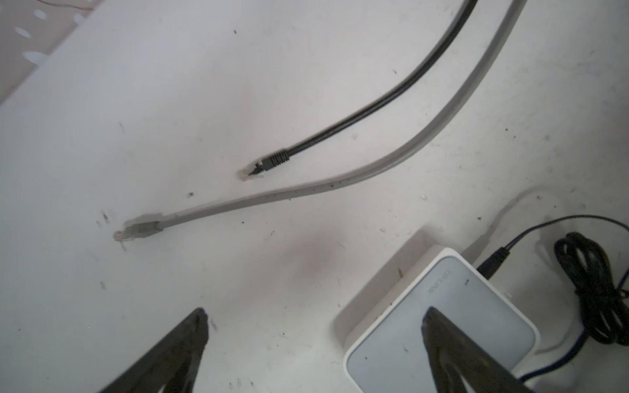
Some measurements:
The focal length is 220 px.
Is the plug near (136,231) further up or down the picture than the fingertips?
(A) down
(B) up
(B)
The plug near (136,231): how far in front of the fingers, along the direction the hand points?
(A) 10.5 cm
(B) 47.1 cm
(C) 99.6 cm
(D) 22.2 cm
(A)
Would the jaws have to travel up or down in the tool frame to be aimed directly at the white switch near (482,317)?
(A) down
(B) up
(A)
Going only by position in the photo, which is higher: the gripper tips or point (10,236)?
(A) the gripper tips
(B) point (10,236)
(B)
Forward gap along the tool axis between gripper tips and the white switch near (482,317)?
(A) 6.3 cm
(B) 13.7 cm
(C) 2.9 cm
(C)
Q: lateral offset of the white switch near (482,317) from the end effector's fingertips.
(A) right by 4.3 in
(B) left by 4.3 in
(A)
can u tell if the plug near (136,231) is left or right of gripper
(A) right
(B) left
(B)
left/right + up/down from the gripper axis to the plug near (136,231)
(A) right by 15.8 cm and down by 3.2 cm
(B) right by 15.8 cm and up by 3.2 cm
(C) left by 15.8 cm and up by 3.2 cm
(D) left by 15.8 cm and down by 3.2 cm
(D)
